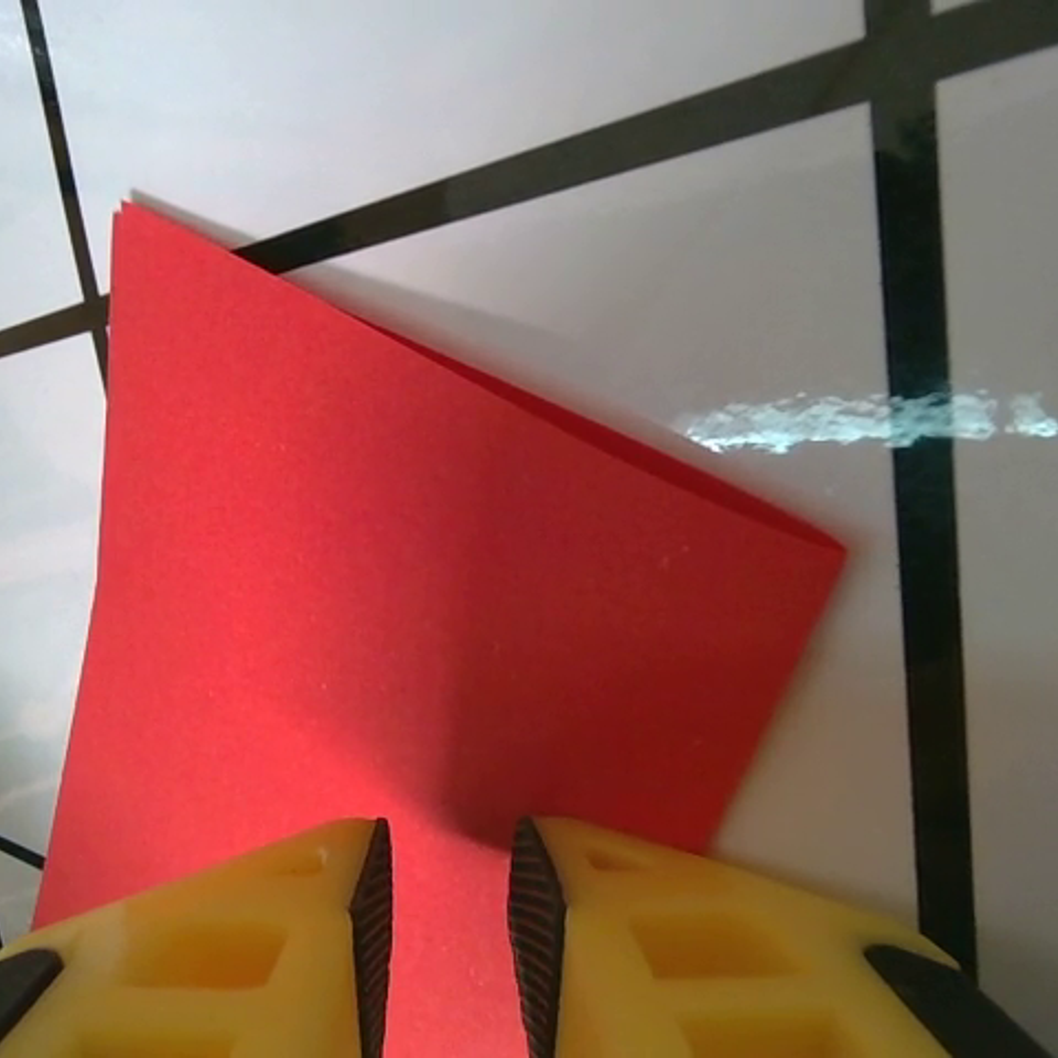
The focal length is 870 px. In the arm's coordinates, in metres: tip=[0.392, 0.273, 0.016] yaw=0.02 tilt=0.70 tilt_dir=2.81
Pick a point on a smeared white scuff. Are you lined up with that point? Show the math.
Smeared white scuff: at (966, 417)
Where the gripper would land, going straight down: (479, 844)
Offset right in the image ≈ 0.042 m
Offset up in the image ≈ 0.048 m
Image right, in the arm's axes = (cos(yaw), sin(yaw)) = (cos(0.02), sin(0.02)) = (1.000, 0.020)
Image up, in the arm's axes = (-sin(yaw), cos(yaw)) = (-0.020, 1.000)
Move = offset right * image right + offset up * image up = 0.042 * (1.000, 0.020) + 0.048 * (-0.020, 1.000) = (0.041, 0.049) m
New position = tip + move = (0.392, 0.273) + (0.041, 0.049) = (0.433, 0.322) m
Distance to move = sqrt(0.041^2 + 0.049^2) = 0.064 m
Lined up (within 0.02 m)? 0.064 >= 0.02, so no
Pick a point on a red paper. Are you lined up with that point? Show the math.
Red paper: at (404, 594)
Where the gripper would land, going straight down: (479, 844)
Offset right in the image ≈ -0.008 m
Offset up in the image ≈ 0.027 m
Image right, in the arm's axes = (cos(yaw), sin(yaw)) = (cos(0.02), sin(0.02)) = (1.000, 0.020)
Image up, in the arm's axes = (-sin(yaw), cos(yaw)) = (-0.020, 1.000)
Move = offset right * image right + offset up * image up = -0.008 * (1.000, 0.020) + 0.027 * (-0.020, 1.000) = (-0.009, 0.027) m
New position = tip + move = (0.392, 0.273) + (-0.009, 0.027) = (0.383, 0.300) m
Distance to move = sqrt((-0.009)^2 + 0.027^2) = 0.028 m
Lined up (within 0.02 m)? 0.028 >= 0.02, so no
